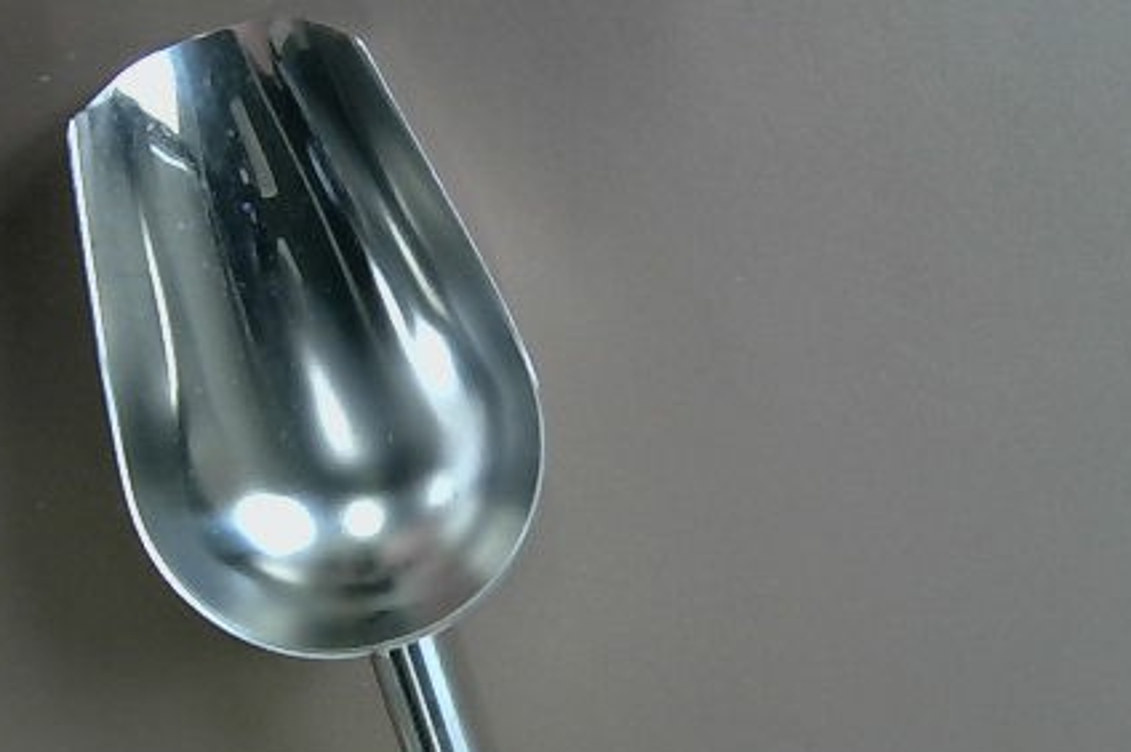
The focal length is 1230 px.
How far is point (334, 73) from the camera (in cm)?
28.0
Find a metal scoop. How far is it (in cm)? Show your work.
Pixel: (324, 401)
Endpoints: (147, 547), (539, 482)
Apparent size = √((539 − 147)² + (547 − 482)²) = 397 px
True size ≈ 9.1 cm
Depth = focal length × true size / apparent size = 1230 × 9.1 / 397 = 28.2 cm
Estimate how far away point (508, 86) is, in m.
0.30
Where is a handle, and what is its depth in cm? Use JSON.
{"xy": [417, 689], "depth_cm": 29.1}
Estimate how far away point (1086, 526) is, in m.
0.34
